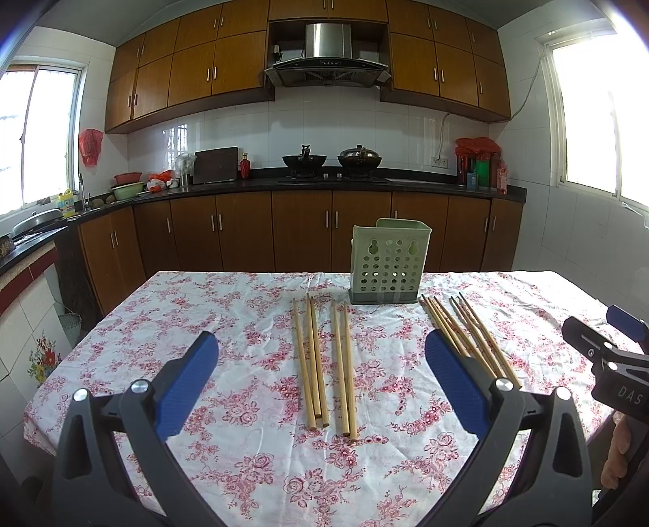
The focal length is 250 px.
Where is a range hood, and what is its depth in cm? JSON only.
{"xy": [327, 63], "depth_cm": 125.0}
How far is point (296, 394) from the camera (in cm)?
25.2
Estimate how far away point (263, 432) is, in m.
0.201
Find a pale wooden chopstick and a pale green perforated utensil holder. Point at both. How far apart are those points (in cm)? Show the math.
Pale wooden chopstick: at (336, 326), depth ≈ 36.8 cm
Pale green perforated utensil holder: at (388, 253), depth ≈ 39.9 cm
Difference in the image plane ≈ 14.1 cm
Depth difference = 39.9 − 36.8 = 3.1 cm
Distance = √(difference in the image plane² + depth difference²) = √(14.1² + 3.1²) = 14.4 cm
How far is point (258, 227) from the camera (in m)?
1.541
